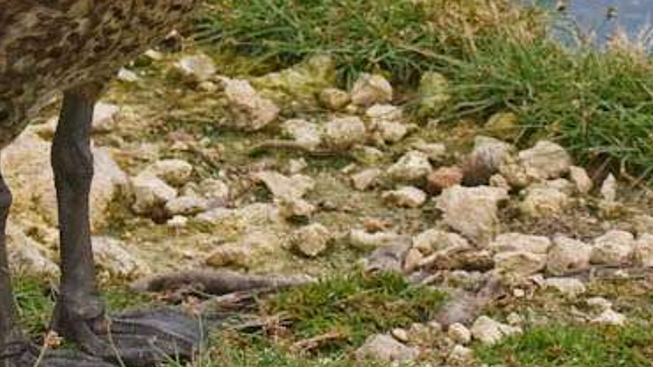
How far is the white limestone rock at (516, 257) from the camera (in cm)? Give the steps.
Endpoints: (489, 246), (550, 246)
Actual size ≈ 14.7 cm
Size in pixels = 550 - 489 = 61 px
Focal length ≈ 4040 px
Depth = focal length × actual size / size in pixels = 4040 × 14.7 / 61 = 973.6 cm
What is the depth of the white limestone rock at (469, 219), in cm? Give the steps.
Endpoints: (434, 200), (504, 200)
Actual size ≈ 17.3 cm
Size in pixels = 504 - 434 = 70 px
Depth = focal length × actual size / size in pixels = 4040 × 17.3 / 70 = 998.5 cm
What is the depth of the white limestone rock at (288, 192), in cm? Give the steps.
Endpoints: (255, 180), (312, 180)
Actual size ≈ 14.9 cm
Size in pixels = 312 - 255 = 57 px
Depth = focal length × actual size / size in pixels = 4040 × 14.9 / 57 = 1056.1 cm
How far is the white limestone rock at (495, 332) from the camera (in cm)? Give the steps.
Endpoints: (473, 321), (518, 335)
Actual size ≈ 10.3 cm
Size in pixels = √((518 - 473)² + (335 - 321)²) = 47 px
Depth = focal length × actual size / size in pixels = 4040 × 10.3 / 47 = 885.4 cm
